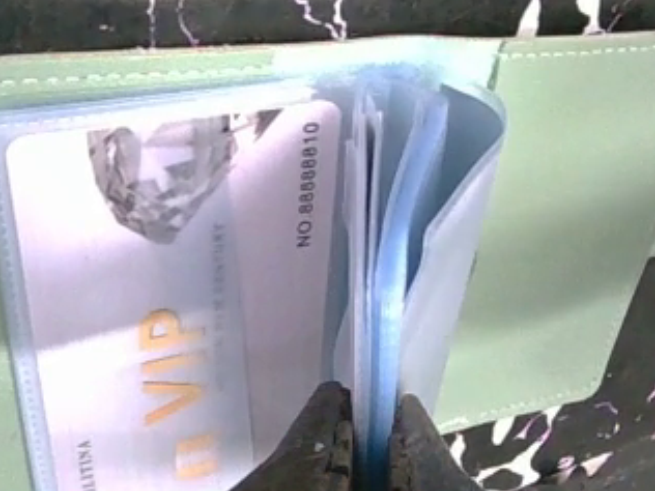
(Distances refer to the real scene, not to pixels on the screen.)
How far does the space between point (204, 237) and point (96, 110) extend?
0.105 ft

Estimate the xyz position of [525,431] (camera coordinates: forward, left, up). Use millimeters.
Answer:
(256, -58, -54)

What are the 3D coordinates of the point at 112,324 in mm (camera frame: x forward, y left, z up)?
(167, 39, -15)

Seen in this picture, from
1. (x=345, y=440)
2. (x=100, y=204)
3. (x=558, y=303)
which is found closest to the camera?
(x=345, y=440)

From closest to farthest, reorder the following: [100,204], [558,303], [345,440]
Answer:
[345,440] < [100,204] < [558,303]

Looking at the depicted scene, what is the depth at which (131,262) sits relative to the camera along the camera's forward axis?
0.161 meters

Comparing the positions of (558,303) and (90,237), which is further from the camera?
(558,303)

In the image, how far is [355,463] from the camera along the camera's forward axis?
120 mm

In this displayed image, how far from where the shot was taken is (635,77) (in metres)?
0.189

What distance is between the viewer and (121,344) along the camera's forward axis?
0.170 m

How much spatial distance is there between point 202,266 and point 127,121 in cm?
3.3

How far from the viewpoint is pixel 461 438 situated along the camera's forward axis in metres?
0.243

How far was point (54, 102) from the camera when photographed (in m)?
0.140

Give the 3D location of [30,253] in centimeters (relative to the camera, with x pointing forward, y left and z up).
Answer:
(15.3, 4.9, -0.2)

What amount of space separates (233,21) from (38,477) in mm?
99

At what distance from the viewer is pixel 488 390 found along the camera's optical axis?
232 mm

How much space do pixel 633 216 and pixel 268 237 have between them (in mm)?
98

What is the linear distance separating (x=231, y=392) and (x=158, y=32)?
0.261 feet

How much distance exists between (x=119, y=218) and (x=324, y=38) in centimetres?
4.6

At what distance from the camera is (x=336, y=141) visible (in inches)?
6.49

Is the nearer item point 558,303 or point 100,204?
point 100,204

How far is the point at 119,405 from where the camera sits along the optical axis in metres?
0.179
